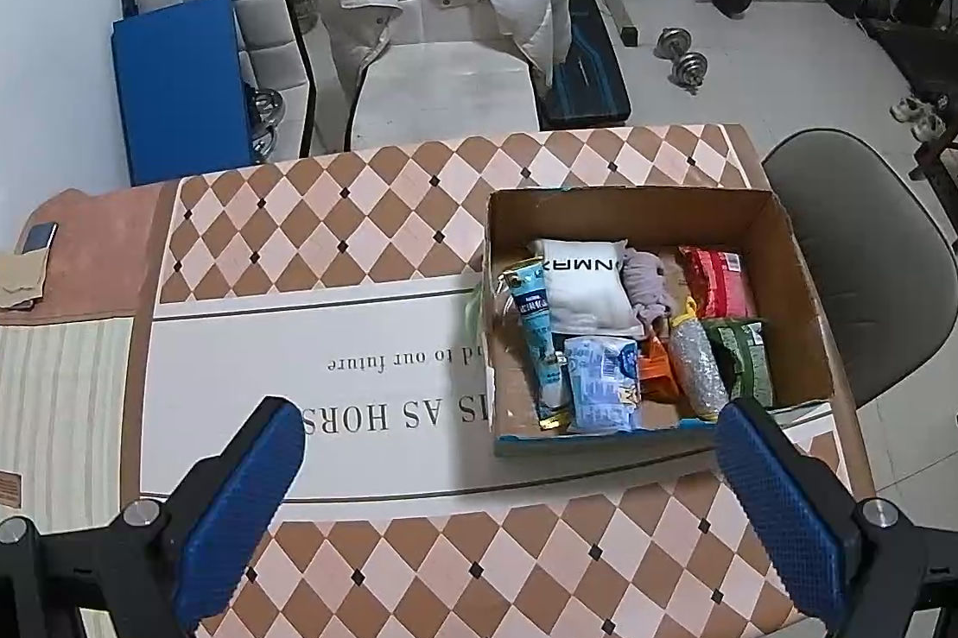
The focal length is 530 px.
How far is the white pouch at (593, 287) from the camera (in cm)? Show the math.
True size ≈ 7.7 cm
Edges: (547, 297), (620, 282)
Apparent size = sqrt((620 - 547)^2 + (297 - 282)^2) = 75 px
Distance from the camera = focal length * true size / apparent size = 530 * 7.7 / 75 = 54.4 cm
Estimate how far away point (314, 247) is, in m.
0.62
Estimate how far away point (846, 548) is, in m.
0.06
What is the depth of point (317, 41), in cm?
167.0
